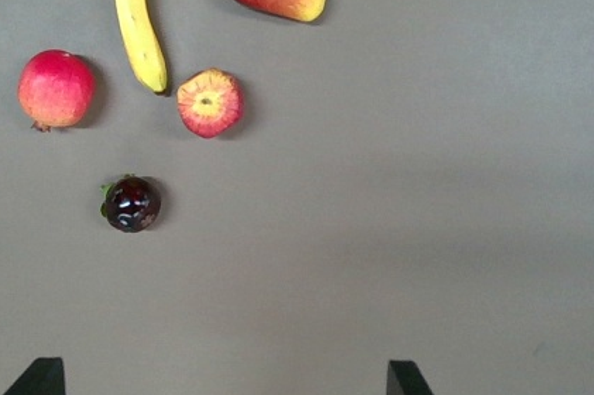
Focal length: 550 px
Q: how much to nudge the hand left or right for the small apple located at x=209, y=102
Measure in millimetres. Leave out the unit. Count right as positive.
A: -40
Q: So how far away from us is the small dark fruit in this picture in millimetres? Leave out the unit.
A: 579
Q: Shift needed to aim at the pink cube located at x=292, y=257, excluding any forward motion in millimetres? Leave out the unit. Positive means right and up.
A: no pink cube in this image
